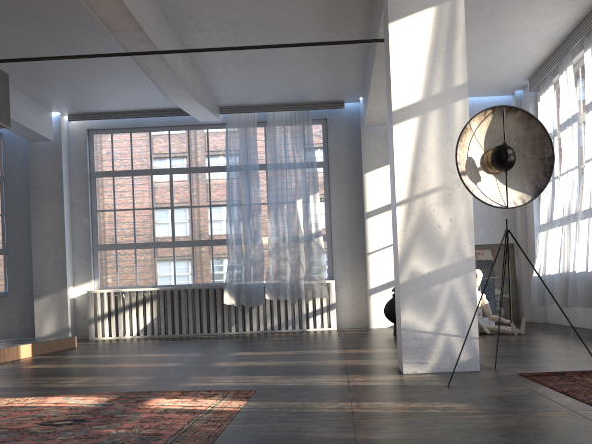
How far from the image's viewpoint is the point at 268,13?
1066 cm

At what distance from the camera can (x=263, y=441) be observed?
152 inches

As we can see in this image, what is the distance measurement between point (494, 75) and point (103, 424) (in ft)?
36.0

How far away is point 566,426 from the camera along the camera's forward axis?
12.7ft

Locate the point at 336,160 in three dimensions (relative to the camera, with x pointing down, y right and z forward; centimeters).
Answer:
(-108, 72, 1582)

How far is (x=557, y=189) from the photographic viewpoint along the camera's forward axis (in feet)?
42.9

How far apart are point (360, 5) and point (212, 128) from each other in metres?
5.95

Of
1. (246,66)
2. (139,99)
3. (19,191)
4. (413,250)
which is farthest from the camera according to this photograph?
(19,191)

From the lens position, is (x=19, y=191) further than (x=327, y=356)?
Yes

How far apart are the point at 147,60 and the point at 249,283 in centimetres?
541

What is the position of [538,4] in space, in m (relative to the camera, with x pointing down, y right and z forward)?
(-2.58, 2.89, 10.68)

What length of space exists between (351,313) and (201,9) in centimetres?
688

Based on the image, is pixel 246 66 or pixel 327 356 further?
pixel 246 66

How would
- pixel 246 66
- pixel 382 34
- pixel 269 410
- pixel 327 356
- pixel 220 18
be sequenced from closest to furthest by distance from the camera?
pixel 269 410 < pixel 327 356 < pixel 382 34 < pixel 220 18 < pixel 246 66

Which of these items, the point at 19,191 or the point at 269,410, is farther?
the point at 19,191

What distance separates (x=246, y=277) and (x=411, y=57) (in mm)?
8797

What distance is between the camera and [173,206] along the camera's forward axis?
625 inches

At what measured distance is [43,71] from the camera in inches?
508

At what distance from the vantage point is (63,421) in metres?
4.73

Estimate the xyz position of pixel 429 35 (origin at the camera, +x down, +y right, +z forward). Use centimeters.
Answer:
(-142, 102, 689)

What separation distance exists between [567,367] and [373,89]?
22.0ft

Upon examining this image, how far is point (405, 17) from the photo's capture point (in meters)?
6.90

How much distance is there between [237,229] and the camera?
15.7 meters
